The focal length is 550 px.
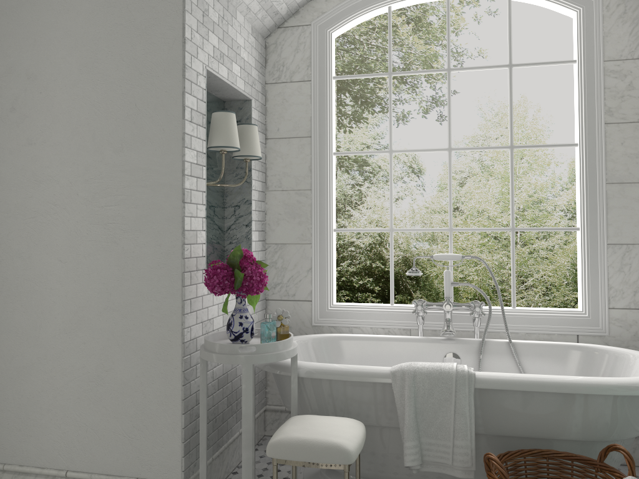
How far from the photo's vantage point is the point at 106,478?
8.81 ft

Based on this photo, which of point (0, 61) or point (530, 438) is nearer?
point (530, 438)

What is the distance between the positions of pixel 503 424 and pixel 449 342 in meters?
0.80

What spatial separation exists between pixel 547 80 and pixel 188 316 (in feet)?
24.0

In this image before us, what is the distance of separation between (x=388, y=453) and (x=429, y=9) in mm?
7573

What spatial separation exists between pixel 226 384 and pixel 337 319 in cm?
89

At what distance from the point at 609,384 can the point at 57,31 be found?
3096mm

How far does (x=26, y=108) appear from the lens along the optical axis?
9.40 feet

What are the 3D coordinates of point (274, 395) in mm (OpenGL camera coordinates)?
(-309, -1226, -3774)

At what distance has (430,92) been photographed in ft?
28.3

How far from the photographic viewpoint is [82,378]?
2.75 m

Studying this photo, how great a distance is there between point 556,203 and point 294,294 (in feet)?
19.0

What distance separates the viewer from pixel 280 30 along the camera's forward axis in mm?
3836

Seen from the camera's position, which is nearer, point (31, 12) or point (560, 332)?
point (31, 12)

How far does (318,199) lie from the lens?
3740 mm

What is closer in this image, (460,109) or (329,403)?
(329,403)

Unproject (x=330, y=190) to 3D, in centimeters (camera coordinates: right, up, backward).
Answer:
(7, 17, -372)

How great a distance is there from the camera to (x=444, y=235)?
8.52m

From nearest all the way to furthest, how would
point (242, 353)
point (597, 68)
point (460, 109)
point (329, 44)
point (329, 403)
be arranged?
point (242, 353) → point (329, 403) → point (597, 68) → point (329, 44) → point (460, 109)

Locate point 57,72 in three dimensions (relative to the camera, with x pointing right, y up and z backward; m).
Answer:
(-1.34, 0.74, -2.83)

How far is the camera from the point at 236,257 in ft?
8.44

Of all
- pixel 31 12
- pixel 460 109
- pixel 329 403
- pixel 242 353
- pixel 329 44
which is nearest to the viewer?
pixel 242 353

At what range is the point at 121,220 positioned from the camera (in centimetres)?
272
